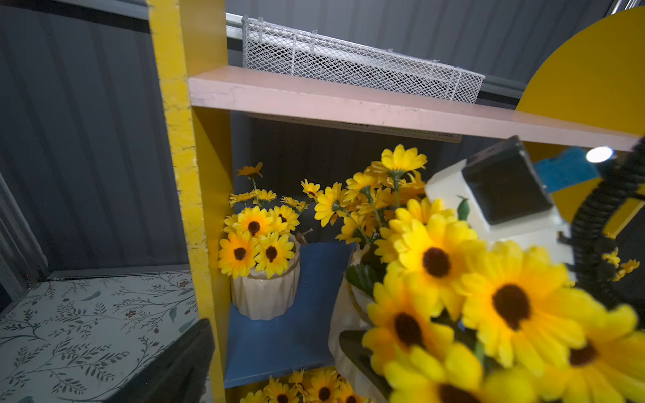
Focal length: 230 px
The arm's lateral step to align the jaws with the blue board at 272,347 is 59 millimetres to the left.
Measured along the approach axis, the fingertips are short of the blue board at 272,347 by 102 millimetres.
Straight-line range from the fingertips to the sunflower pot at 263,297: 197 millimetres.
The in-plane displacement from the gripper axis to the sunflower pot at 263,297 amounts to 71 millimetres to the left and 130 millimetres down.
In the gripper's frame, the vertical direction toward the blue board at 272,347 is down.
